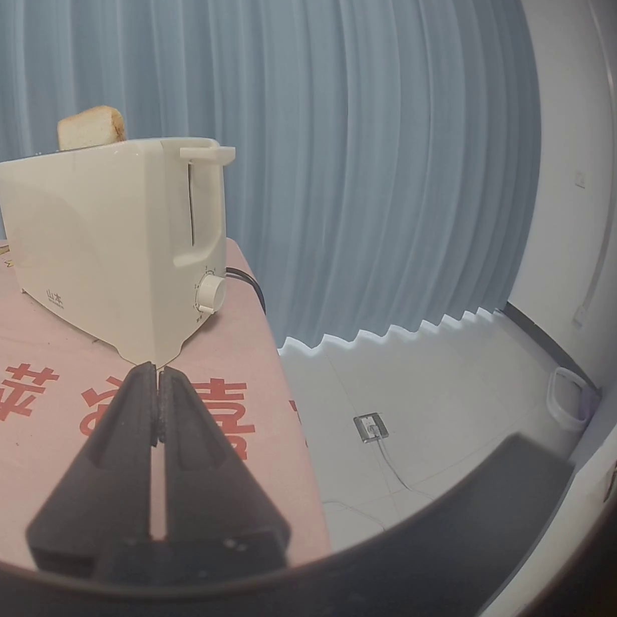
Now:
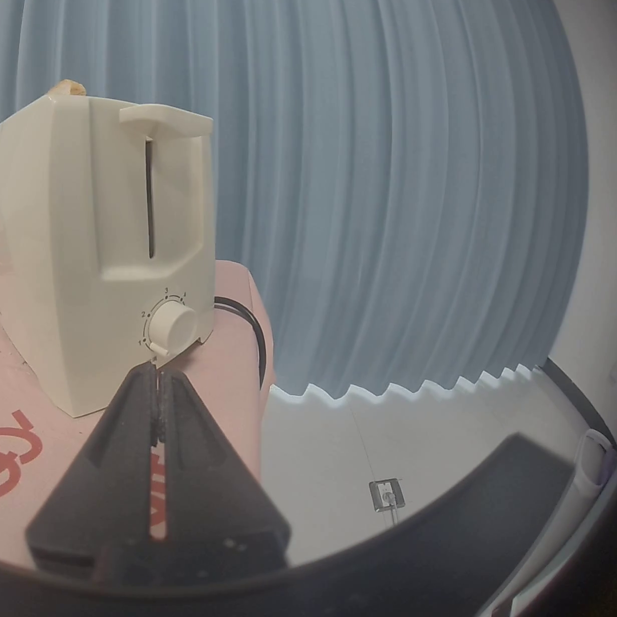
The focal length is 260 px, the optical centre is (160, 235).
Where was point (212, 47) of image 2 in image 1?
[178, 32]
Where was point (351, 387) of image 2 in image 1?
[325, 336]
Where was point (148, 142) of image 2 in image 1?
[189, 165]
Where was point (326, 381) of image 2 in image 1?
[302, 333]
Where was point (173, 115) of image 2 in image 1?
[217, 153]
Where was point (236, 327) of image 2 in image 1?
[241, 289]
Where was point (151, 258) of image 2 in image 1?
[193, 246]
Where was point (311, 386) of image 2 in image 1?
[289, 338]
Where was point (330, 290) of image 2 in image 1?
[298, 250]
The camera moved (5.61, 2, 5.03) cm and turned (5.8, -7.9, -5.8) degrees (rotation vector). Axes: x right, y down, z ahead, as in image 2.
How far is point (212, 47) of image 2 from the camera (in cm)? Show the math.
Same point in image 1: (178, 32)
Lens distortion: too large to triangulate
Depth by eye ≈ 67.9 cm
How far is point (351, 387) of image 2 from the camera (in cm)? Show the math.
Same point in image 1: (325, 336)
Lens distortion: too large to triangulate
Depth by eye ≈ 88.2 cm
